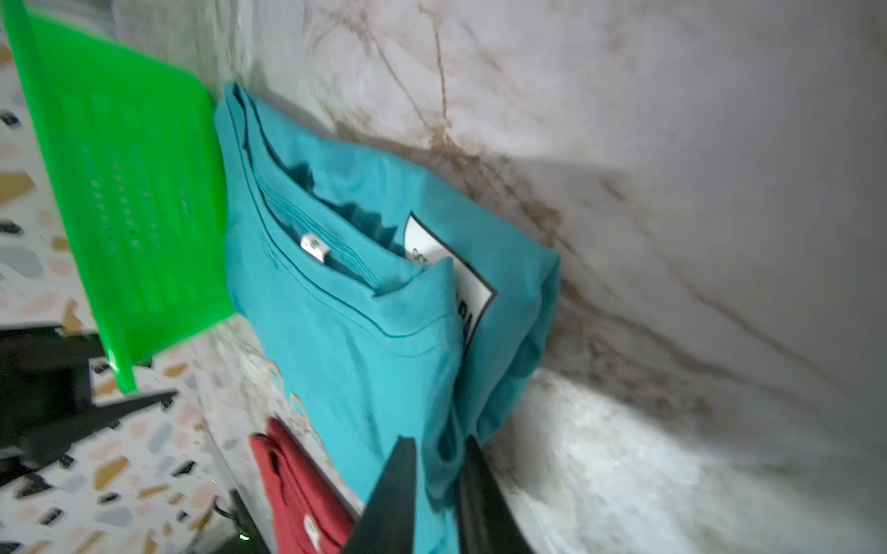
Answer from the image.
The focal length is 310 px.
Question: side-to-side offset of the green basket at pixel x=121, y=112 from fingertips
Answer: 0.202m to the left.

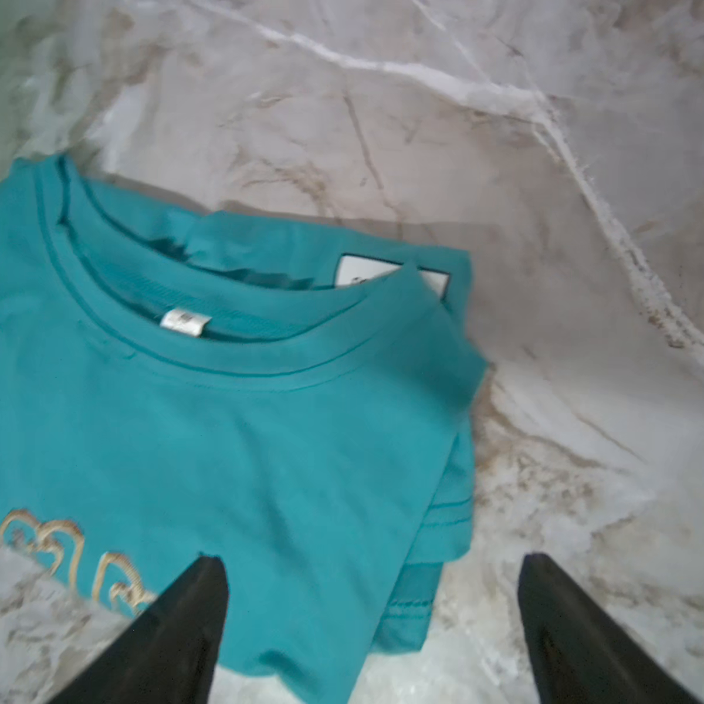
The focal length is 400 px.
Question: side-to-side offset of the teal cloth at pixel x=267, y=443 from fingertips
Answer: 0.048m to the left.

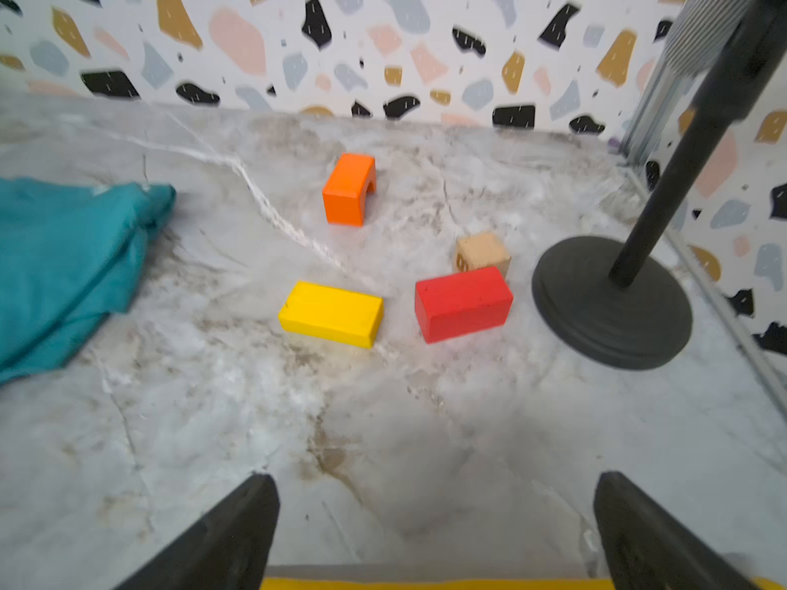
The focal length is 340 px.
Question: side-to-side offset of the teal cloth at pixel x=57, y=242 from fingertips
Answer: 0.256m to the left.

